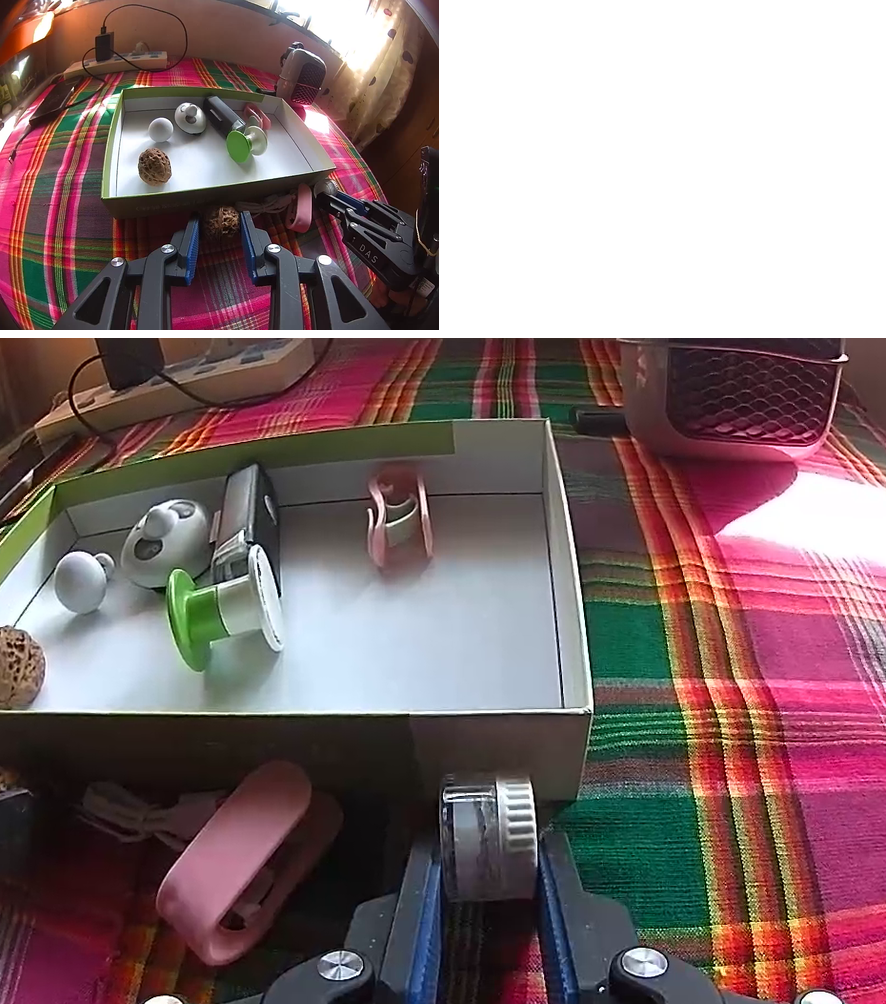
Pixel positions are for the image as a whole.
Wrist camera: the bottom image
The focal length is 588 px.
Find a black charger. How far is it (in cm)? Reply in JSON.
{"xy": [131, 342], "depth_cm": 33.5}
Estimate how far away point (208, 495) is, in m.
0.230
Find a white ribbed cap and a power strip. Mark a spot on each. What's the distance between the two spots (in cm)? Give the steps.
White ribbed cap: pixel (515, 832), depth ≈ 11.0 cm
Power strip: pixel (182, 385), depth ≈ 34.7 cm
Offset in the image plane ≈ 34.7 cm
Depth offset = 34.7 - 11.0 = 23.7 cm
Straight-line distance = sqrt(offset in the image plane^2 + depth offset^2) = sqrt(34.7^2 + 23.7^2) = 42.0 cm
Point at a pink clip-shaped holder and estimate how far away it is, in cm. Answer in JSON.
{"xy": [244, 857], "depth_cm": 11.1}
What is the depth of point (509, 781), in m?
0.119
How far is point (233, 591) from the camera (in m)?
0.162
